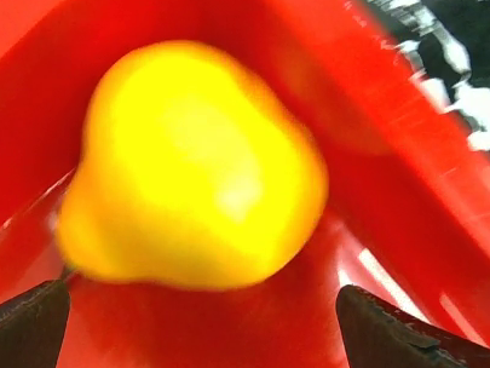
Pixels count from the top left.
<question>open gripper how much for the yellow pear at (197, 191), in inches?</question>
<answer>My estimate is 3 in.</answer>
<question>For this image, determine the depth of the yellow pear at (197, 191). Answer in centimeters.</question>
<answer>It's about 12 cm away.</answer>
